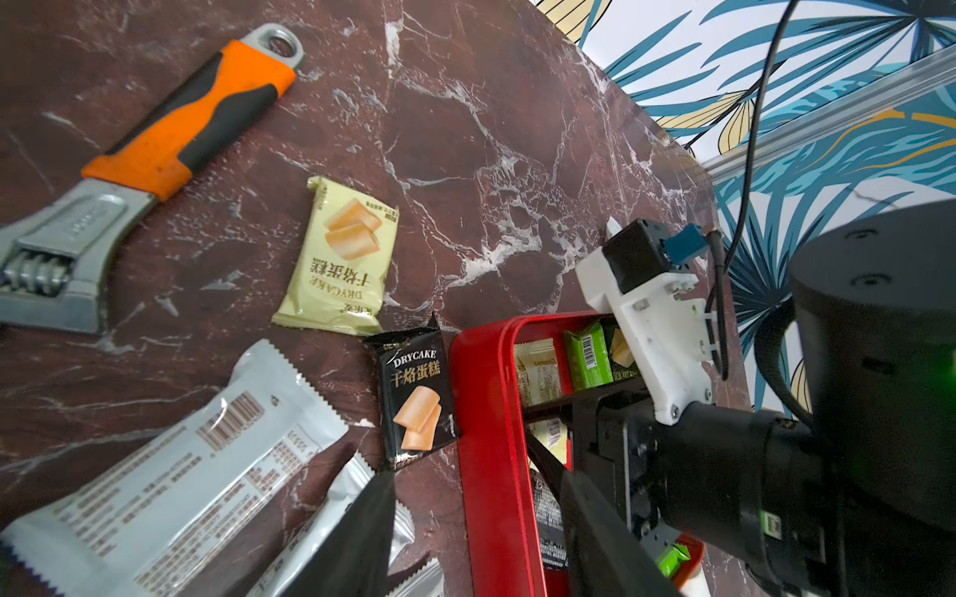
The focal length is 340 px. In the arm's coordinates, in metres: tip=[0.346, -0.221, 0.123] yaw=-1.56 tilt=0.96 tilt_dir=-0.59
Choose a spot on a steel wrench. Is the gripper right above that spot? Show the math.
Steel wrench: at (170, 129)
Going straight down, the gripper lands at: (348, 447)
Gap right in the picture ≈ -0.094 m
Gap up in the picture ≈ 0.128 m
Picture right, in the arm's axes = (cos(yaw), sin(yaw)) = (cos(-1.56), sin(-1.56)) = (0.011, -1.000)
Picture up, in the arm's axes = (-sin(yaw), cos(yaw)) = (1.000, 0.011)
Move = gap right · picture right + gap up · picture up = -0.094 · (0.011, -1.000) + 0.128 · (1.000, 0.011) = (0.127, 0.095) m
Goal = tip + move = (0.346, -0.221) + (0.127, 0.095) = (0.473, -0.126) m
Length of the move = √(0.127² + 0.095²) = 0.159 m
Lined up (within 0.02 m)? 0.159 ≥ 0.02, so no
